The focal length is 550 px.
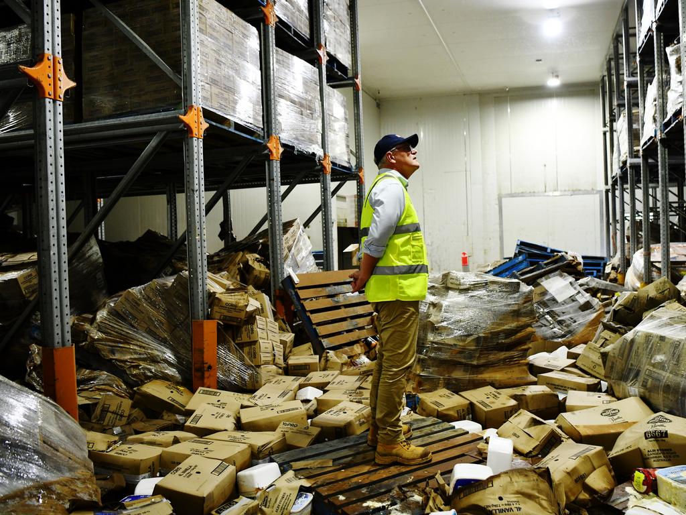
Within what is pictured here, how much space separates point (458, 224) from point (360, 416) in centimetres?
1336

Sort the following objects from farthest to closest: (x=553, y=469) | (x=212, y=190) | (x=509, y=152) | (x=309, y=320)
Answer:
(x=509, y=152) > (x=212, y=190) > (x=309, y=320) > (x=553, y=469)

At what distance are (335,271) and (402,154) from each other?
129 inches

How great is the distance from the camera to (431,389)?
14.9 feet

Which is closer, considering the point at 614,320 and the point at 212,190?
the point at 614,320

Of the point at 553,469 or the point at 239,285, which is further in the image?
the point at 239,285

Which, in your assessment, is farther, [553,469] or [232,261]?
[232,261]

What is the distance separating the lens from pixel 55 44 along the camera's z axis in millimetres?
3135

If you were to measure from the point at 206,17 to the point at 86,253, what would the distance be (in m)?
2.43

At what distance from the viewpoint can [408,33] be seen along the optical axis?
11820 mm

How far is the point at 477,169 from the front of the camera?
16438mm

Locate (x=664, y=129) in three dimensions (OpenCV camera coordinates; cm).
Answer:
(353, -141, 605)

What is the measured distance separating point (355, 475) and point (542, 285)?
17.2 ft

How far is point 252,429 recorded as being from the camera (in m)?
3.66

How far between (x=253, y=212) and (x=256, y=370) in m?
7.01

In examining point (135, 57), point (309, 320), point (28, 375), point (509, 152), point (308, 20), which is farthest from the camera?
point (509, 152)

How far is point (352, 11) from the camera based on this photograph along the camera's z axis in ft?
28.3

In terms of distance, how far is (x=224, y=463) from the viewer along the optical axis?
2.90 m

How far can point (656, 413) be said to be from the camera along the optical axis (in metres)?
3.26

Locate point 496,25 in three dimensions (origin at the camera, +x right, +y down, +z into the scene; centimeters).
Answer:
(321, -484, 1152)

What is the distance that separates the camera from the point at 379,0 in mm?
10102

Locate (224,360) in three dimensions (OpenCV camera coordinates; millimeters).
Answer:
(-995, 865, 4645)

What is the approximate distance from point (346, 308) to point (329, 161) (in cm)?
206
